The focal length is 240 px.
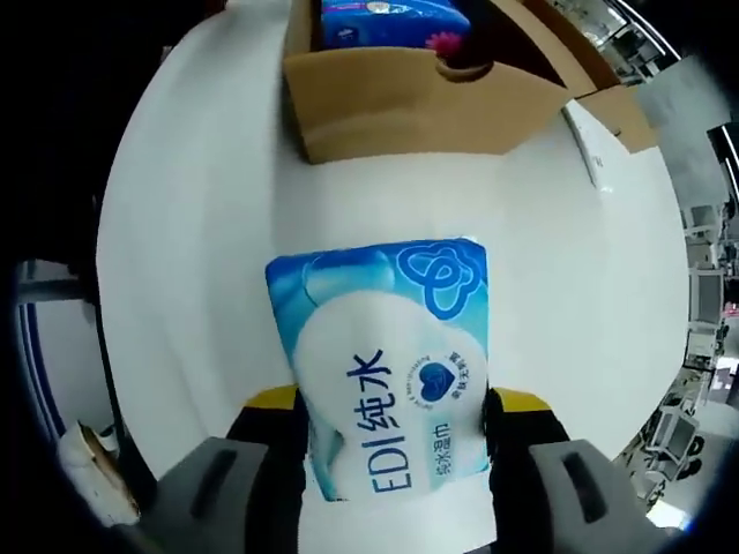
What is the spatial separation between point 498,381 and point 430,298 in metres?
0.125

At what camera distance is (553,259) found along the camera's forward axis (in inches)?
6.77

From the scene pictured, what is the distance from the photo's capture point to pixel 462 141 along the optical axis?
0.143m

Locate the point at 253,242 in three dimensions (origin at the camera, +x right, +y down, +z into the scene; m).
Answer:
(-0.089, -0.027, 0.143)

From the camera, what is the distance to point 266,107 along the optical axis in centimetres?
14.4

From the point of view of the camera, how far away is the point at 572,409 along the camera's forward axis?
176 mm

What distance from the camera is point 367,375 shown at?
83 mm

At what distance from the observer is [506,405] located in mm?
81

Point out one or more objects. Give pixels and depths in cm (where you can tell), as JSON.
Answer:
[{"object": "shoe box", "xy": [426, 104], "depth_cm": 10.0}, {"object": "blue pack", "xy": [393, 14]}]

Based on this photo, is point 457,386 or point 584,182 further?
point 584,182

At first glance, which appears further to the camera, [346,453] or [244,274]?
[244,274]

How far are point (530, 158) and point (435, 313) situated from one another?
0.189m

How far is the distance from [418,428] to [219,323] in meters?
0.142

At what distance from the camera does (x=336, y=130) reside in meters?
0.114

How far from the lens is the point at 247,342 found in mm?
141

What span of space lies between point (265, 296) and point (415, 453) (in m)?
0.125

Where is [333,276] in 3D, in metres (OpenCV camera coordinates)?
(-0.019, -0.002, 0.085)

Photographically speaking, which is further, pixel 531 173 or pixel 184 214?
pixel 531 173
